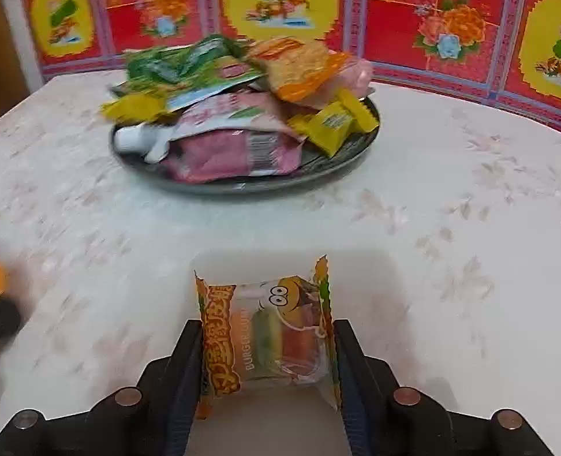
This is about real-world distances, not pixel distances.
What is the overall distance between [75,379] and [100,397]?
0.57 inches

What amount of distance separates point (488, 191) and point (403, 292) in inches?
3.94

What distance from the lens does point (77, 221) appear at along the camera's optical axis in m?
0.178

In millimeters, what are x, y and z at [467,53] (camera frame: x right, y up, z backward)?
(180, 168, -276)

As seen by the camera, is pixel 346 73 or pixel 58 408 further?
pixel 346 73

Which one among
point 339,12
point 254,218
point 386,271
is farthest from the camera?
point 339,12

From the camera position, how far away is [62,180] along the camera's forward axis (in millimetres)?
206

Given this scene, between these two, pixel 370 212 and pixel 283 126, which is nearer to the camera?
pixel 283 126

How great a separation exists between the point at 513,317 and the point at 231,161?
150 millimetres

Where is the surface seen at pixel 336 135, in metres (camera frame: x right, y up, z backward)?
(0.031, 0.051, -0.190)

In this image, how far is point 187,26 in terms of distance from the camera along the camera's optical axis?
33.2 centimetres

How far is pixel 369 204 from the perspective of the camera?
0.185m

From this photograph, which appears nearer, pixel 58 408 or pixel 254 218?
pixel 58 408

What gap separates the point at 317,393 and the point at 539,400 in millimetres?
92

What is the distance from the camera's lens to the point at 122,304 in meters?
0.140

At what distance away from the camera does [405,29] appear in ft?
0.920

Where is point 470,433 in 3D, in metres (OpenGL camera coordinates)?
(0.046, -0.048, -0.065)

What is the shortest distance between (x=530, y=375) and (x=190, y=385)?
0.427ft

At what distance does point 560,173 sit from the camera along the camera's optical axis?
0.201 m

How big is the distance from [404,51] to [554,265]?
0.798 feet

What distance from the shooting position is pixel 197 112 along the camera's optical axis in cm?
17.5

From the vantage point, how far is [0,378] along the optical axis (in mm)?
109

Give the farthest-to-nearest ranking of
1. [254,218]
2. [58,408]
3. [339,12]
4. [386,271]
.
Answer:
[339,12] > [254,218] > [386,271] > [58,408]
